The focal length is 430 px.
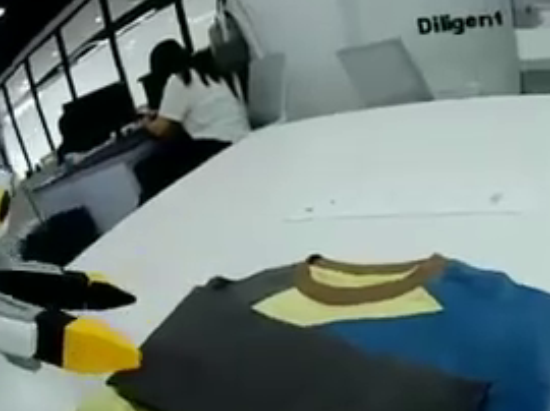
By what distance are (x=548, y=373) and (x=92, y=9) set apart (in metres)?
5.03

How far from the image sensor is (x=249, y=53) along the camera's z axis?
8.434 feet

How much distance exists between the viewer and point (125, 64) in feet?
13.60

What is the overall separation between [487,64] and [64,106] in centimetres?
272.4

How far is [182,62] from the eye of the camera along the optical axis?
2099mm

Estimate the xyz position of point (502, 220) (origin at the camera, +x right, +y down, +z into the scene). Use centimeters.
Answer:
(22.0, 1.0, 38.0)

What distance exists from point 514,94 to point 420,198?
2.23 m

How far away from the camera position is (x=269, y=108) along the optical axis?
2227 millimetres

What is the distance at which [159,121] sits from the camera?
6.915 feet

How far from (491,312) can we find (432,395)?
0.09 metres

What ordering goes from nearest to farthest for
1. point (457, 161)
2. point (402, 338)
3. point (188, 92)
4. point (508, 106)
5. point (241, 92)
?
point (402, 338)
point (457, 161)
point (508, 106)
point (188, 92)
point (241, 92)

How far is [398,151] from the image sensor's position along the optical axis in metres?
0.67

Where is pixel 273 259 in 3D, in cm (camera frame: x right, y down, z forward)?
(-0.1, 5.7, 46.1)

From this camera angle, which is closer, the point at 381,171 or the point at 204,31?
the point at 381,171

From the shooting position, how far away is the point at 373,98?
1936 millimetres

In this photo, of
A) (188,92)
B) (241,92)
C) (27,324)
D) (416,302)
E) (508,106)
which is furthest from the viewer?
(241,92)

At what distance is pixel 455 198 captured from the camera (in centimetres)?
45.5

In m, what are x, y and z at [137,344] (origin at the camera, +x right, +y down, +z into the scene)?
(-0.143, 0.129, 0.400)

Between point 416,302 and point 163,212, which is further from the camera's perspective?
point 163,212

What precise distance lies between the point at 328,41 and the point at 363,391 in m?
2.45

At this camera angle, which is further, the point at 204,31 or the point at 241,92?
the point at 204,31

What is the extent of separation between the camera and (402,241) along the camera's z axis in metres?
0.40

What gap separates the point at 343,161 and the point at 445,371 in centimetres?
50.6
